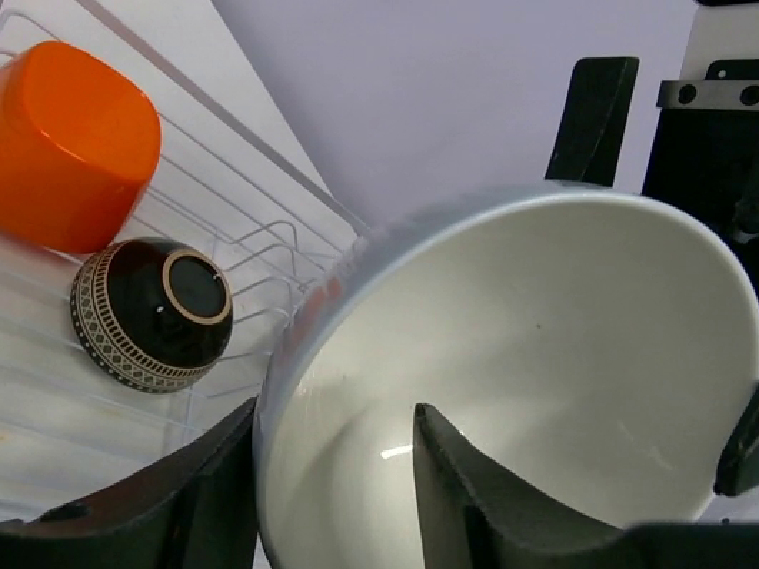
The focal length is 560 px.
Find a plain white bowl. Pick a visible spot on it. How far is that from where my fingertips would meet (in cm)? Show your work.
Where the fingertips would meet: at (341, 413), depth ≈ 14.9 cm
Plain white bowl: at (576, 322), depth ≈ 14.5 cm
Forward = object depth − fingertip depth = 14.5 − 14.9 = -0.4 cm
Right of the fingertips ≈ 6.1 cm
Down from the fingertips ≈ -2.4 cm
Straight-line distance = √(forward² + right² + down²) = √((-0.4)² + 6.1² + (-2.4)²) = 6.6 cm
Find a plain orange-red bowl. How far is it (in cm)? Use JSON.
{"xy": [53, 146], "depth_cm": 30.3}
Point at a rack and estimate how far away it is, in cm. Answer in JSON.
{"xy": [20, 429], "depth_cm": 33.2}
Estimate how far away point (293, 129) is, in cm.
73.9
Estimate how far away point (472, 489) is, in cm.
8.6
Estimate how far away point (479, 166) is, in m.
0.683
